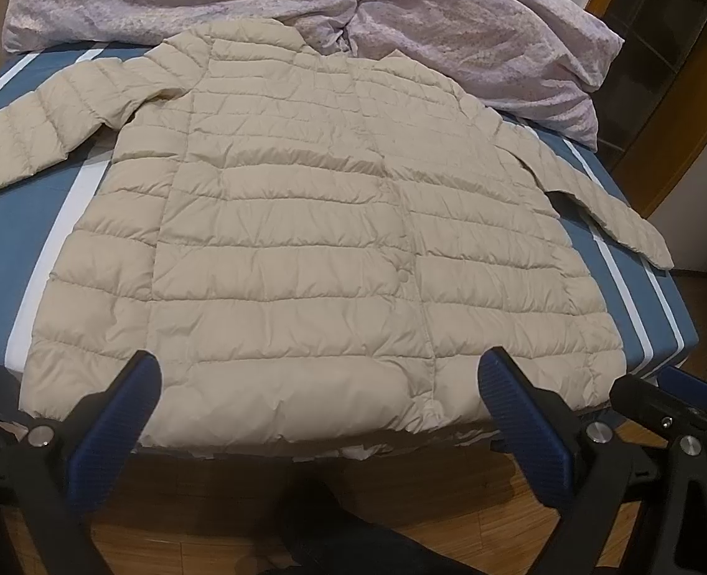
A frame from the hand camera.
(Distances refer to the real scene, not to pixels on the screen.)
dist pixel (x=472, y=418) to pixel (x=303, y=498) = 62.3 cm
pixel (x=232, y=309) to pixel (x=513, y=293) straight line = 24.9 cm
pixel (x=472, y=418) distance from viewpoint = 26.5 cm
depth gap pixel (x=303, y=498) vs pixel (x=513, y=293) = 39.6 cm
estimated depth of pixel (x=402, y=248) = 32.3 cm
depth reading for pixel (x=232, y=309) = 25.4 cm
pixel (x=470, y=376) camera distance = 27.8 cm
